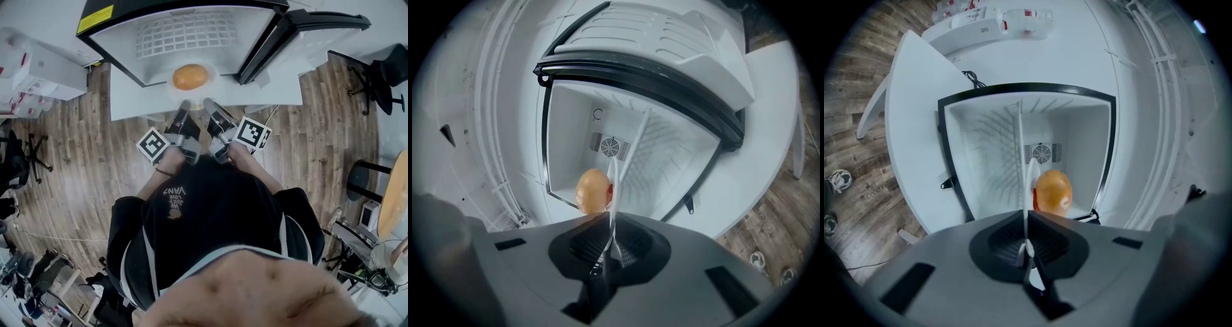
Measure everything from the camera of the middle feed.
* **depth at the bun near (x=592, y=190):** 15.4cm.
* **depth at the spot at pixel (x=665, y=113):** 18.6cm.
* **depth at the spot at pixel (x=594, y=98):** 30.3cm.
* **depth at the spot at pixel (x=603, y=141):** 42.9cm.
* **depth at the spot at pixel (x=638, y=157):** 42.9cm.
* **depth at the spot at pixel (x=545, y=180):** 31.9cm.
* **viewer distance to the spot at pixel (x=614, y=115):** 37.3cm.
